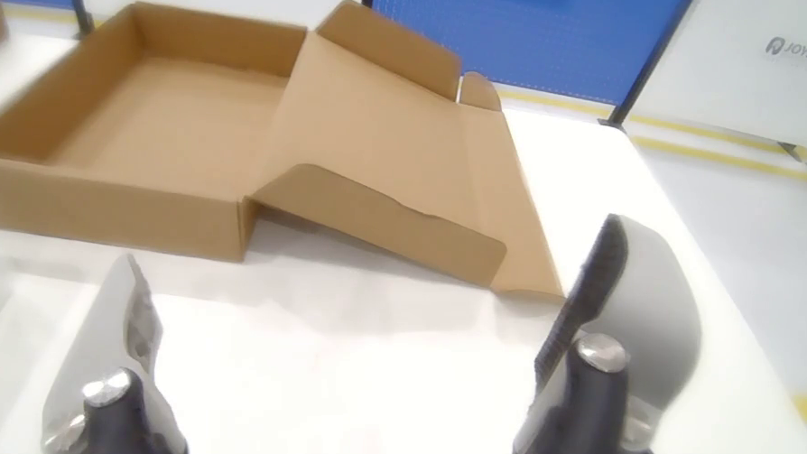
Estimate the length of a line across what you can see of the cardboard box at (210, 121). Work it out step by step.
True span ≈ 48.9 cm
Endpoints: (18, 99), (515, 157)
Apparent span = √((515 - 18)² + (157 - 99)²) = 500 px
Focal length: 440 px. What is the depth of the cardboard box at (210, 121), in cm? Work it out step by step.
Depth = focal length × true span / apparent span = 440 × 48.9 / 500 = 43.0 cm
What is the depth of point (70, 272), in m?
0.316
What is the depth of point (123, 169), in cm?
39.9
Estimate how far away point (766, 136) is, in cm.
252.8
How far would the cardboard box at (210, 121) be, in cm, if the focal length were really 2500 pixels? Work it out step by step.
Depth = focal length × true span / apparent span = 2500 × 48.9 / 500 = 244.5 cm
